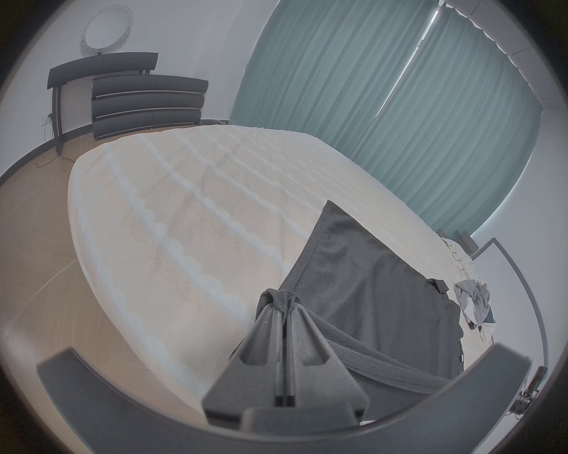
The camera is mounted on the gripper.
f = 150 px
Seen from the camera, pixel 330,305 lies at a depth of 16.5 cm.
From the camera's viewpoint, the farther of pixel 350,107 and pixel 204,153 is pixel 350,107.
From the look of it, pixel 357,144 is 134.0 cm from the camera.
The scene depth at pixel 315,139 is 104.5 cm.
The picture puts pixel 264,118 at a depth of 163.6 cm.
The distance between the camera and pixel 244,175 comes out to 29.2 cm.
